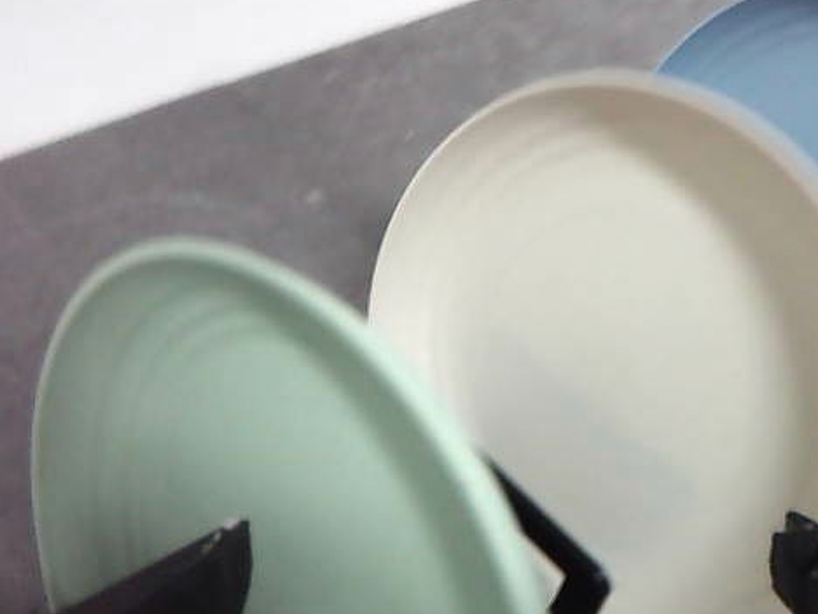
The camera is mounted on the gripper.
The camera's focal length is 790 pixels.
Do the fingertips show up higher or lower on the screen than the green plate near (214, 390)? In the photo, the fingertips appear lower than the green plate near (214, 390).
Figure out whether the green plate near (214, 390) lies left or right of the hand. Easy: left.
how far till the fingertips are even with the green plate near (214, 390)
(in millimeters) Estimated 89 millimeters.
